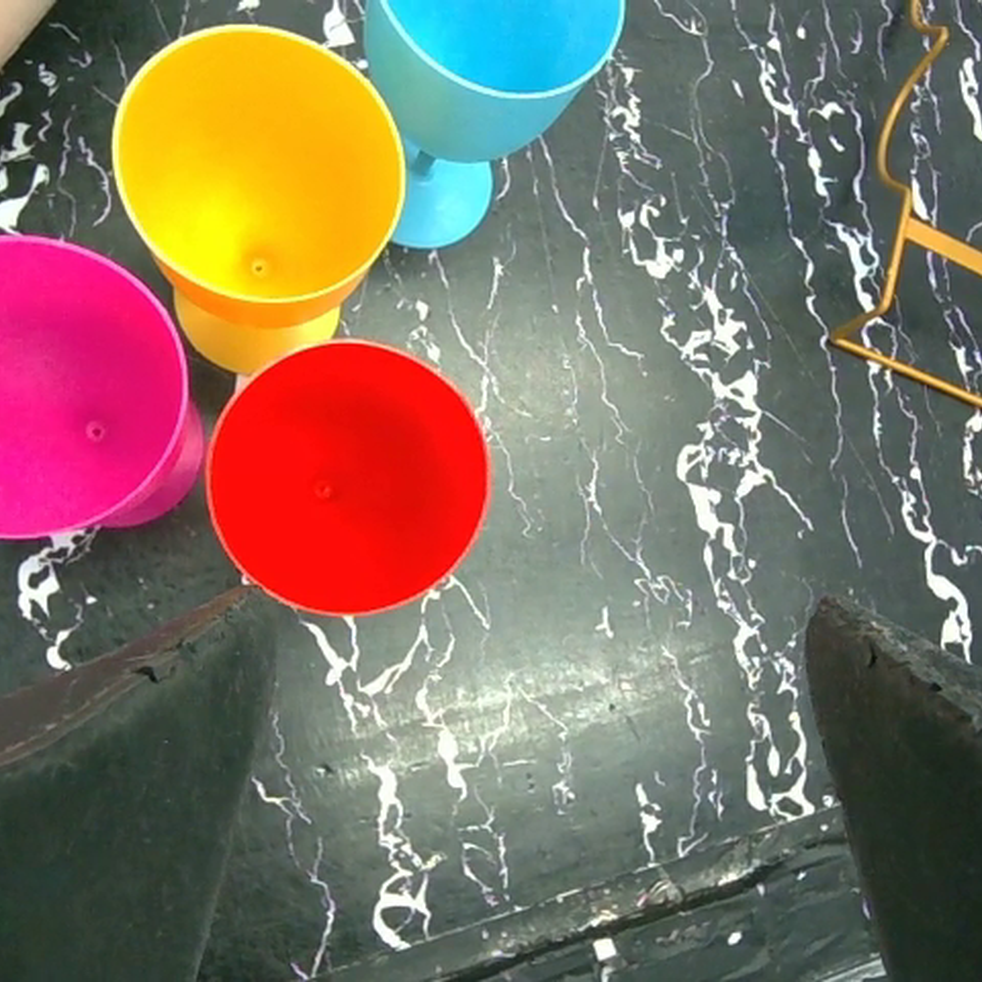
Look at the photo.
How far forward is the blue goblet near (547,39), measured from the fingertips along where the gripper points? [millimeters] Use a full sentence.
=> Ignoring sideways offset, the blue goblet near (547,39) is ahead of the fingertips along the gripper's pointing direction by 261 mm.
